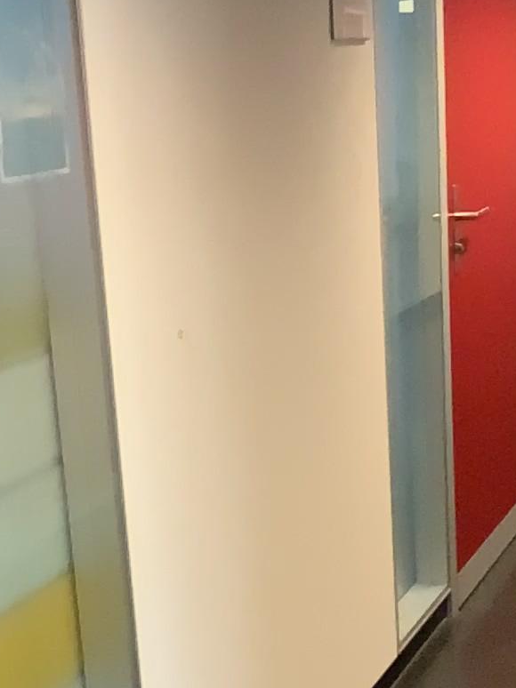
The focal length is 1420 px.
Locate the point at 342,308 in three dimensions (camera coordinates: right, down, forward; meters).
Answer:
(0.17, -0.07, 2.99)

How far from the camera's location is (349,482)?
10.0 ft

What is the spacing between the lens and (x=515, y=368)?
4.44m

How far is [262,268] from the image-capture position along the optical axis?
260cm

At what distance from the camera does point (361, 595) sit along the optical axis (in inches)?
123

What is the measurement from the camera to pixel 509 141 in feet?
13.4

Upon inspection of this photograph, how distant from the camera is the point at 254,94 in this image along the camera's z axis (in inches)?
101

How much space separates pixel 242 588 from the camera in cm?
254

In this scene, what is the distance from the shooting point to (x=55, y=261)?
81.7 inches

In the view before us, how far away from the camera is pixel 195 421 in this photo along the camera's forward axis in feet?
7.82
